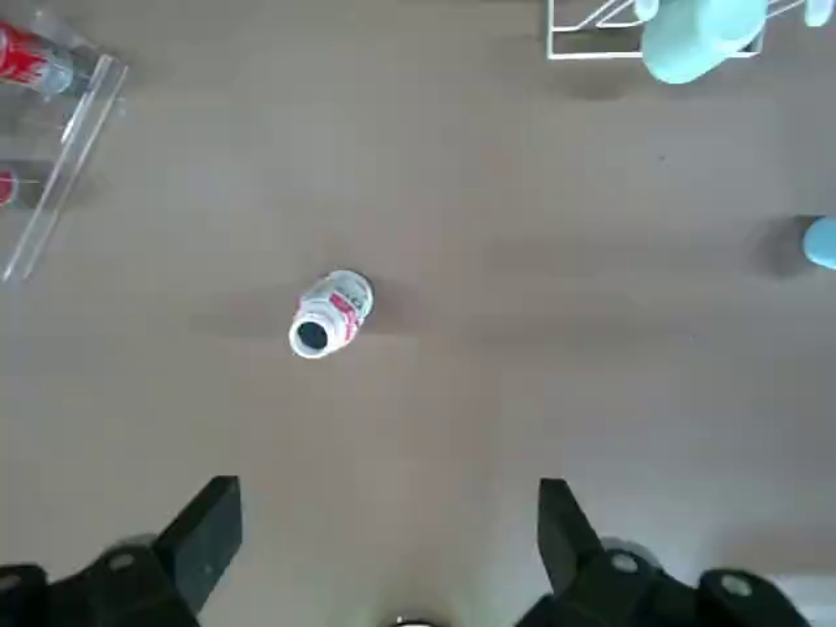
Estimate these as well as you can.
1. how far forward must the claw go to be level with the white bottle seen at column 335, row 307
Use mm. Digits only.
304
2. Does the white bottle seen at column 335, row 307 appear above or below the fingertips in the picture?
above
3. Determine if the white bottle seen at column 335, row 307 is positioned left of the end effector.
yes
